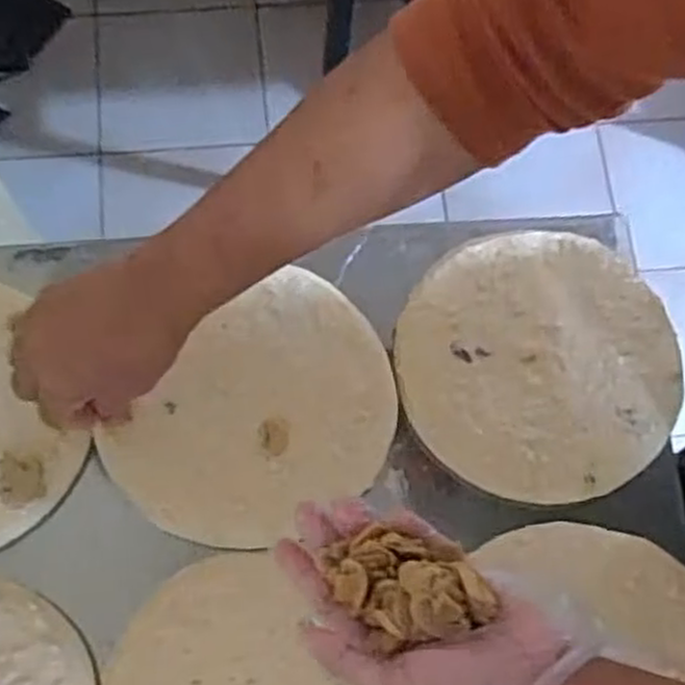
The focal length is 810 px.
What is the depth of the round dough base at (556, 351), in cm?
57.9
